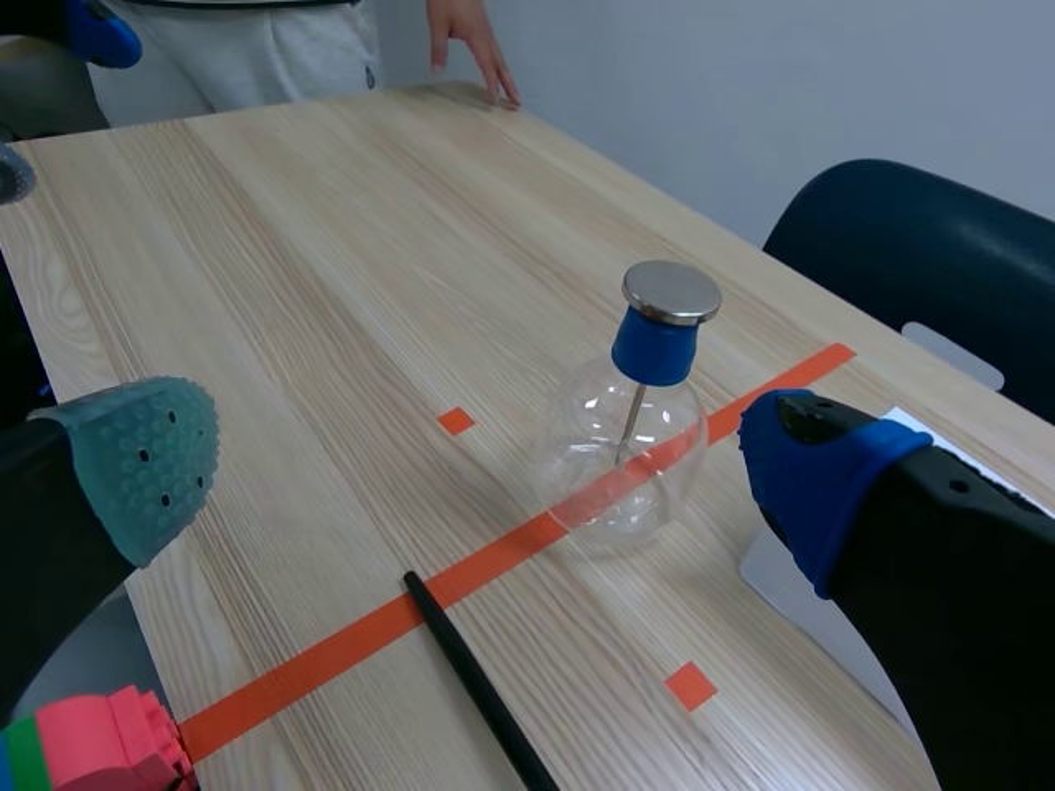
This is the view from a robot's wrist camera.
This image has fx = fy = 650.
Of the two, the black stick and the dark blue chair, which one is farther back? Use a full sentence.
Measured from the camera, the farther of the black stick and the dark blue chair is the dark blue chair.
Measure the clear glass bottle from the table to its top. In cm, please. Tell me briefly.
The clear glass bottle stands 15.6 centimeters high.
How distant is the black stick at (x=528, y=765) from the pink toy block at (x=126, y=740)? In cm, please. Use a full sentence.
The 3D distance between the pink toy block at (x=126, y=740) and the black stick at (x=528, y=765) comes to 16.1 centimeters.
